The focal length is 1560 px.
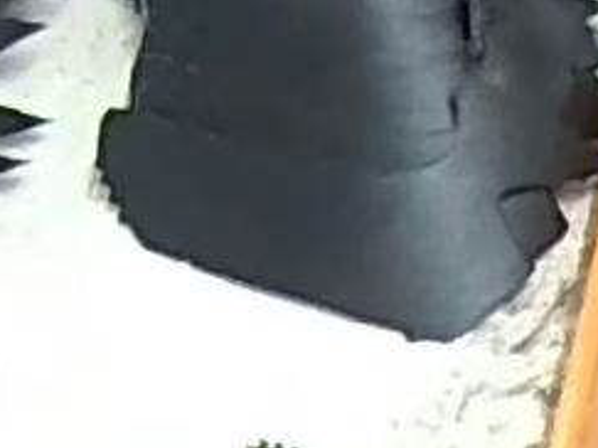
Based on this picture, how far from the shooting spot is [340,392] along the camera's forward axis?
31.8 centimetres

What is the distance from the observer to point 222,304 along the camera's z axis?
1.094 feet

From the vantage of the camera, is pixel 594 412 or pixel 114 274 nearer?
pixel 594 412

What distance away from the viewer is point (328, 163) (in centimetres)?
35.4

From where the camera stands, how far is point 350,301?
0.33 m

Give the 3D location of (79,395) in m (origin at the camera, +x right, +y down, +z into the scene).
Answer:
(-0.044, 0.035, 0.319)

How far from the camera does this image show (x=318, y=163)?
0.35 m

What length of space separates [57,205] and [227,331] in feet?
0.17

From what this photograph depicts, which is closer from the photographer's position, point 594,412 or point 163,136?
point 594,412

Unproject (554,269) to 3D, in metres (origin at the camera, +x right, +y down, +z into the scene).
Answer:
(0.056, 0.010, 0.339)

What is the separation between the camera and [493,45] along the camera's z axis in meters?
0.36

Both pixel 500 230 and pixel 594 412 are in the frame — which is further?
pixel 500 230

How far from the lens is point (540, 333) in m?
0.33

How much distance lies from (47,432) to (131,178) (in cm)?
6.6

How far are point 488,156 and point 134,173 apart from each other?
0.260ft

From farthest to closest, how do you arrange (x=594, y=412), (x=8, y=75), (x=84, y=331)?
1. (x=8, y=75)
2. (x=84, y=331)
3. (x=594, y=412)

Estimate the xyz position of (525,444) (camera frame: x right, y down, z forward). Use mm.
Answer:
(45, 44, 309)

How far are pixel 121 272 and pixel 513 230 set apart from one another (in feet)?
0.28

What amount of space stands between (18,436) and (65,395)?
0.042ft

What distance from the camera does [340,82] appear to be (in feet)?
1.21

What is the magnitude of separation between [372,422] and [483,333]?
0.108 feet

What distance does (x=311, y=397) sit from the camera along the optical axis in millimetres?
317

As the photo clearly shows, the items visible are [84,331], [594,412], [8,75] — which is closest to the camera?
[594,412]
